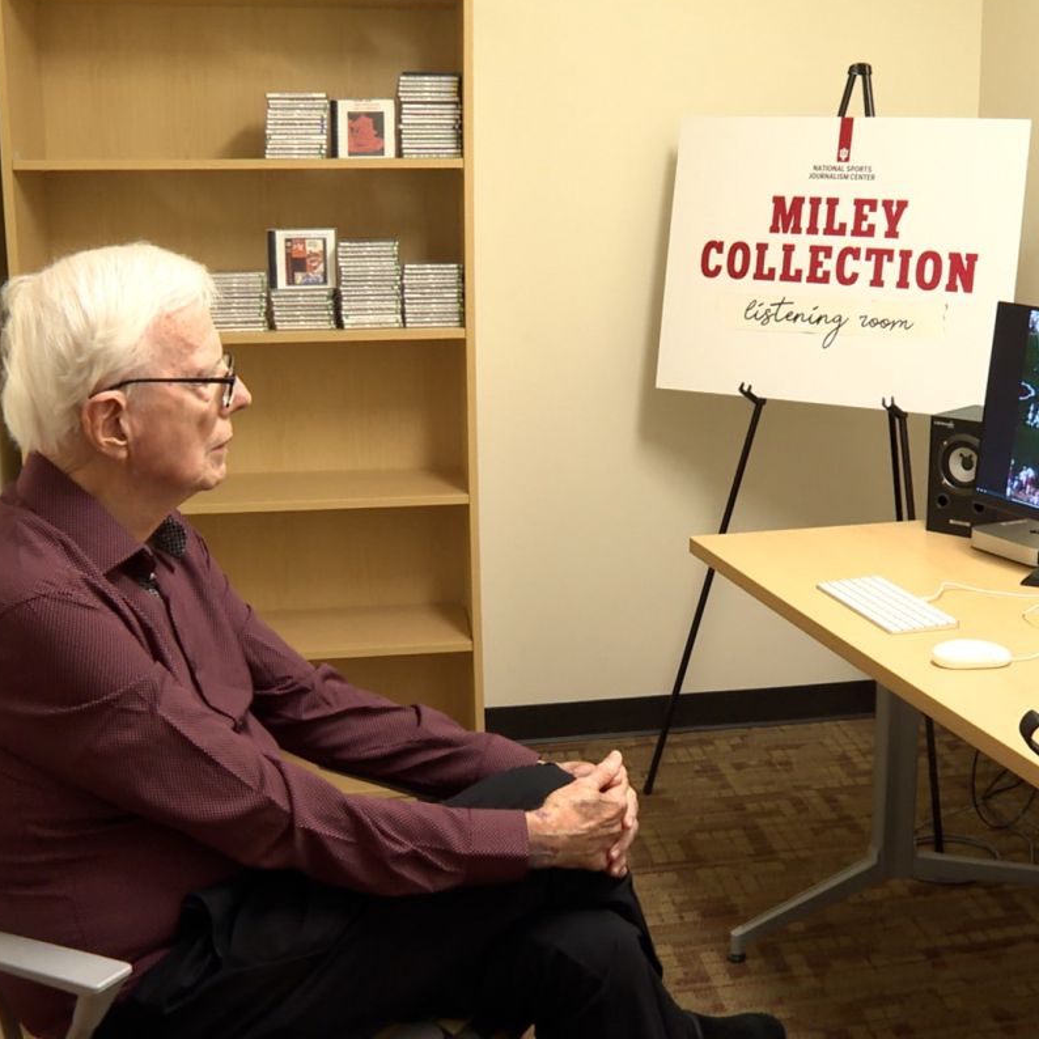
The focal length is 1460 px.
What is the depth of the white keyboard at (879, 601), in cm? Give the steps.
Edge pixels: (818, 586), (956, 623)
True size ≈ 23.3 cm
Apparent size = √((956 − 818)² + (623 − 586)²) = 143 px
Depth = focal length × true size ÷ apparent size = 1460 × 23.3 ÷ 143 = 237.9 cm
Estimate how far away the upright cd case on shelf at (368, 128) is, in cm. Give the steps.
Edge pixels: (335, 128), (396, 128)
True size ≈ 12.7 cm
Apparent size = 396 − 335 = 61 px
Depth = focal length × true size ÷ apparent size = 1460 × 12.7 ÷ 61 = 304.0 cm
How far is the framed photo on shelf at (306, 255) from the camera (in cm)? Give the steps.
Edge pixels: (269, 258), (336, 259)
True size ≈ 14.5 cm
Apparent size = √((336 − 269)² + (259 − 258)²) = 67 px
Depth = focal length × true size ÷ apparent size = 1460 × 14.5 ÷ 67 = 316.0 cm
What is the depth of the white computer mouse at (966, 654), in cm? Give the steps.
Edge pixels: (930, 654), (1011, 654)
True size ≈ 11.8 cm
Apparent size = 1011 − 930 = 81 px
Depth = focal length × true size ÷ apparent size = 1460 × 11.8 ÷ 81 = 212.7 cm
